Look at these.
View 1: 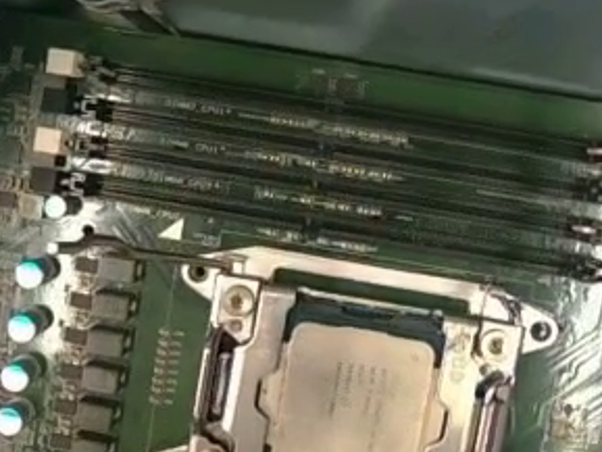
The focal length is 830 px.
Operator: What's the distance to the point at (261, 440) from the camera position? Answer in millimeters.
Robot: From the viewpoint of this photo, the point at (261, 440) is 225 mm away.
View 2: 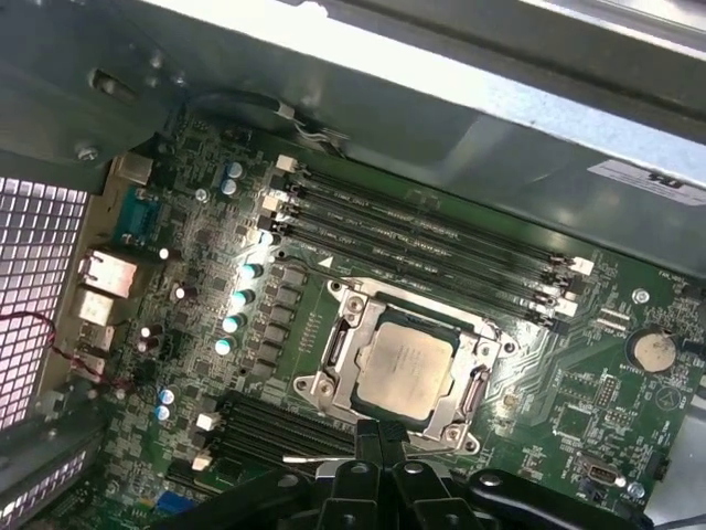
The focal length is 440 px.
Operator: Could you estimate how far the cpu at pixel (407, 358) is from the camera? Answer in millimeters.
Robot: The estimated depth of the cpu at pixel (407, 358) from the camera is 222 mm.
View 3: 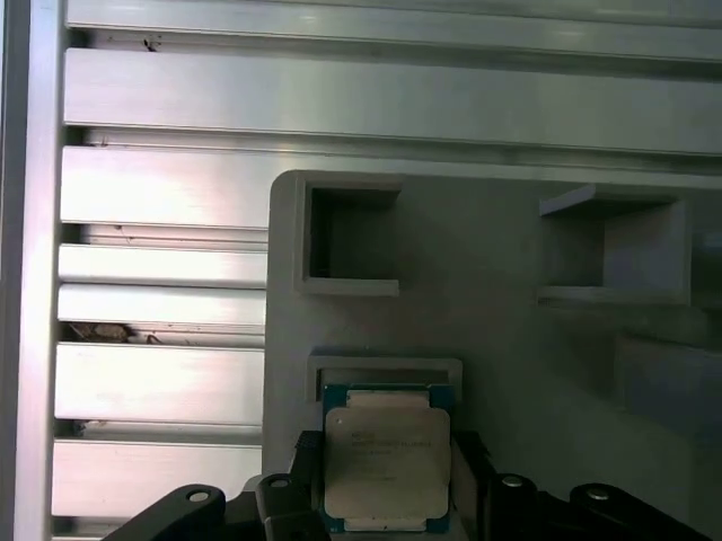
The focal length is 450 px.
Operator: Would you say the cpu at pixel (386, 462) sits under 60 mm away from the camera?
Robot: No.
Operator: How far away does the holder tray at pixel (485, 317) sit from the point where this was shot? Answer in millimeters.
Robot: Measured from the camera, the holder tray at pixel (485, 317) is 177 mm away.
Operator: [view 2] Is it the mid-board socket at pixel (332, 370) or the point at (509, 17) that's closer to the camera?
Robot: Between the mid-board socket at pixel (332, 370) and the point at (509, 17), the one more in the foreground is the point at (509, 17).
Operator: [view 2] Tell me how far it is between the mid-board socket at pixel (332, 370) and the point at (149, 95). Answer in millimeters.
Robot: A string stretched from the mid-board socket at pixel (332, 370) to the point at (149, 95) would measure 152 mm.
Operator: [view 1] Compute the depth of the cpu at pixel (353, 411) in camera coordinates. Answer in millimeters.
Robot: Measured from the camera, the cpu at pixel (353, 411) is 224 mm away.
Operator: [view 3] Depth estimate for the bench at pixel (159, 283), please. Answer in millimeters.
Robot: From the look of it, the bench at pixel (159, 283) is 181 mm from the camera.
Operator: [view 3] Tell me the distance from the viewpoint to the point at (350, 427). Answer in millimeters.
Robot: The distance from the camera to the point at (350, 427) comes out to 151 mm.
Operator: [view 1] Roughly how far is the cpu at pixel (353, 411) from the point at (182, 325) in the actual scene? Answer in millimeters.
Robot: A string stretched from the cpu at pixel (353, 411) to the point at (182, 325) would measure 52 mm.
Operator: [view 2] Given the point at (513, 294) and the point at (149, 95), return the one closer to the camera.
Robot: The point at (513, 294) and the point at (149, 95) differ in depth, and the closer of them is the point at (149, 95).
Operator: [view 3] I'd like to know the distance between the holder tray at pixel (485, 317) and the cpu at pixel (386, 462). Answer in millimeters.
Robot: The actual distance between the holder tray at pixel (485, 317) and the cpu at pixel (386, 462) is close to 68 mm.
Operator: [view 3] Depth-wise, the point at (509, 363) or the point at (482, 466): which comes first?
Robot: Measured from the camera, the closer of the point at (509, 363) and the point at (482, 466) is the point at (482, 466).
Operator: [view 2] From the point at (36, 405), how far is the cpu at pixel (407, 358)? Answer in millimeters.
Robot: The point at (36, 405) and the cpu at pixel (407, 358) are 183 mm apart.
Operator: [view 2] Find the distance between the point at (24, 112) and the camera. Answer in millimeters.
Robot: The distance between the lens and the point at (24, 112) is 127 mm.
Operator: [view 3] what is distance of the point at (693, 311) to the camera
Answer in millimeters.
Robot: The camera is separated from the point at (693, 311) by 181 mm.
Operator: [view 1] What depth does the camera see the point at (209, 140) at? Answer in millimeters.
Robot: From the look of it, the point at (209, 140) is 226 mm from the camera.
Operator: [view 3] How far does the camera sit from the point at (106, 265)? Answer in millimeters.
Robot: The distance between the lens and the point at (106, 265) is 180 mm.
